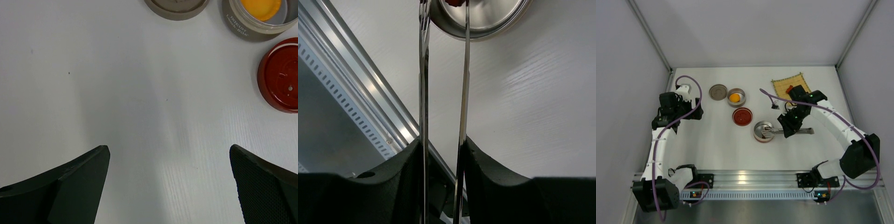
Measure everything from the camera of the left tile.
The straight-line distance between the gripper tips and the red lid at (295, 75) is 29.0 centimetres.
